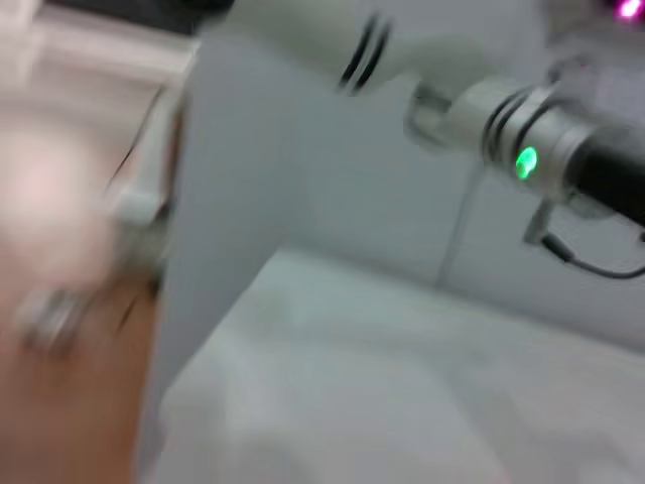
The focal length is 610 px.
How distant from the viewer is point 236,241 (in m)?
0.78

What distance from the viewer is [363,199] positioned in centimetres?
75.4

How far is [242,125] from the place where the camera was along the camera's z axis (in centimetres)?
73.3

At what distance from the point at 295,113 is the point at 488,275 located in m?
0.32

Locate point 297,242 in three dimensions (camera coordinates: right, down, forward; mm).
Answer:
(-40, -1, 779)

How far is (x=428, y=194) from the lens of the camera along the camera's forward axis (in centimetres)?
74.6

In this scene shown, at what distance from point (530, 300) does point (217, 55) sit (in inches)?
19.29

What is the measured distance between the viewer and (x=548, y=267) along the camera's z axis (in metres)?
0.77

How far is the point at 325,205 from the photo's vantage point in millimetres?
760

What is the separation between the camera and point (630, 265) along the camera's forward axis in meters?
0.76

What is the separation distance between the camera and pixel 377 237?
77.0 cm

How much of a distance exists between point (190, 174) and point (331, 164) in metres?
0.17

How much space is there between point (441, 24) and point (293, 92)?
0.602 ft

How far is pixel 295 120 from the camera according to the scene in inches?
28.66

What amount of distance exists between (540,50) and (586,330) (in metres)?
0.36

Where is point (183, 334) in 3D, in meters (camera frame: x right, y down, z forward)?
(-0.198, 0.124, 0.833)

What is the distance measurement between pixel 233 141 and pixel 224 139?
0.036 ft

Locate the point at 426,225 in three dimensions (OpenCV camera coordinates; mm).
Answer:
(122, -23, 760)
